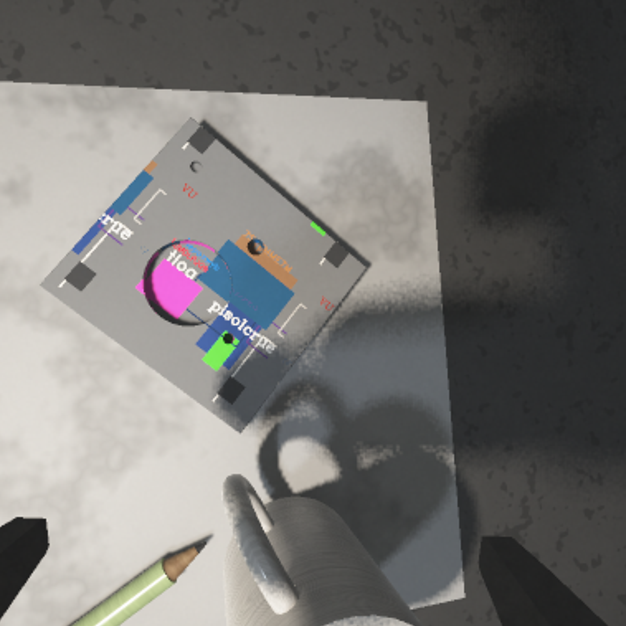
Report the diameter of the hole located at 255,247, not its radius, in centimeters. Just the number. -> 0.9
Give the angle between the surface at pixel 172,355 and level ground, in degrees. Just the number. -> 0
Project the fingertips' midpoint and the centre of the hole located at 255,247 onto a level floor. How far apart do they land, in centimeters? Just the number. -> 9.6
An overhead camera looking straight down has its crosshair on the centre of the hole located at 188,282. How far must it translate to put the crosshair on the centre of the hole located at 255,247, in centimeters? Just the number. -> 3.8
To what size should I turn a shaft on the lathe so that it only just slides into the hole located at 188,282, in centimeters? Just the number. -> 4.2
